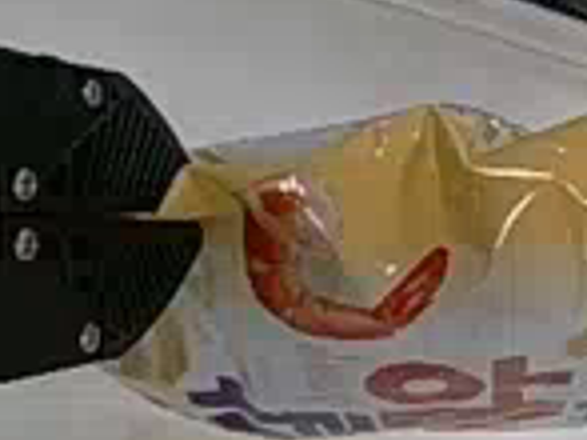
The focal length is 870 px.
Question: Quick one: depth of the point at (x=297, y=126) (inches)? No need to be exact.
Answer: roughly 19 inches

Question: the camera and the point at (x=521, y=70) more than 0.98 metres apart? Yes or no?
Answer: no

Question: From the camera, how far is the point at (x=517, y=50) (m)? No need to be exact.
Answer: roughly 0.58 metres

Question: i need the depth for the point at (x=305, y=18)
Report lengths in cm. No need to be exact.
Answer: roughly 53 centimetres

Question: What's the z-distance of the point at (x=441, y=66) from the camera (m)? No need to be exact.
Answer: roughly 0.55 metres

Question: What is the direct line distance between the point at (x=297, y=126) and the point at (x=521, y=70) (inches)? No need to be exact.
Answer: roughly 7 inches

